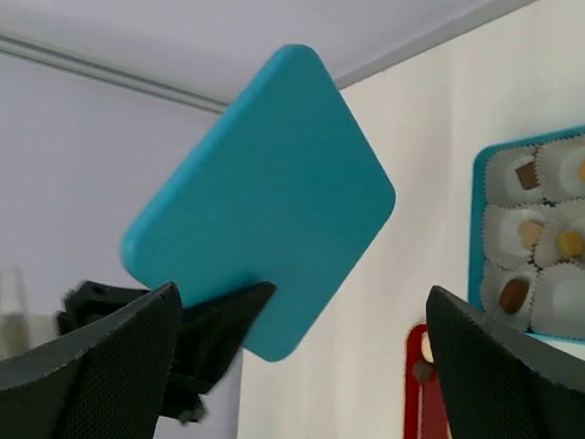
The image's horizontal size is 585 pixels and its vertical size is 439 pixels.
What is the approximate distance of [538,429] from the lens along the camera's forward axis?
2.89 inches

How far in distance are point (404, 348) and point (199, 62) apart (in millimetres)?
564

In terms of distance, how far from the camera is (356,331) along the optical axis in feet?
2.17

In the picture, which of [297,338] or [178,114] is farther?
[178,114]

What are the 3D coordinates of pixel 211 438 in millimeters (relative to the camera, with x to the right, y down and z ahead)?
(-166, 447, 919)

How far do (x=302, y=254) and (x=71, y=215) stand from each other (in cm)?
59.6

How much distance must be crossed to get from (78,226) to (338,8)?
55.5 centimetres

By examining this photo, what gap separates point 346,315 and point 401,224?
16.9 centimetres

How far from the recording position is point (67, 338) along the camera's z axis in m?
0.10

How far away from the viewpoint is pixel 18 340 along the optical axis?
233mm

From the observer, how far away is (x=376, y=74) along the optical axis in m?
0.70

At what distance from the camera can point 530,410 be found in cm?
7.6

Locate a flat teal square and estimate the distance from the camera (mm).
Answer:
(269,193), 308 mm

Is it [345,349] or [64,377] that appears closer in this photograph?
[64,377]

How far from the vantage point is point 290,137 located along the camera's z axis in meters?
0.31

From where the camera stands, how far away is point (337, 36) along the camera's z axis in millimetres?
664

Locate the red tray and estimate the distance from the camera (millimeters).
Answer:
(414, 426), 540 millimeters

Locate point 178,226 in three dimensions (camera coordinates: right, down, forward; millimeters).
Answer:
(-67, 4, 274)

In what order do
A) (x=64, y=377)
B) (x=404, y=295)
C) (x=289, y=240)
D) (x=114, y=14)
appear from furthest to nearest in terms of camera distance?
(x=114, y=14) > (x=404, y=295) > (x=289, y=240) > (x=64, y=377)
